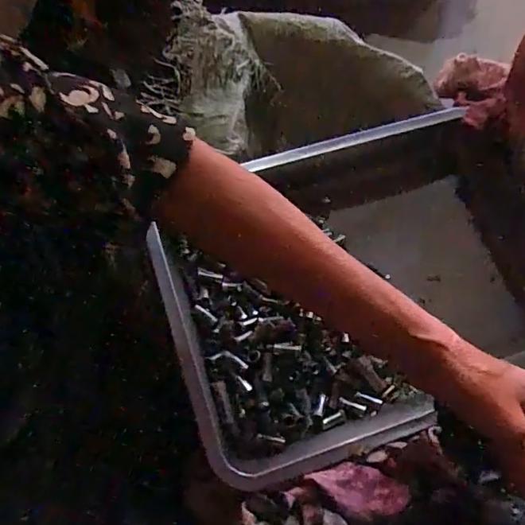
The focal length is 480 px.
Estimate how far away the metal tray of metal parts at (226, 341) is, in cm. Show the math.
Edge pixels: (149, 248), (455, 164)
True size ≈ 30.7 cm
Size in pixels = √((455 - 149)² + (248 - 164)²) = 317 px
Distance = focal length × true size / size in pixels = 480 × 30.7 / 317 = 46.5 cm
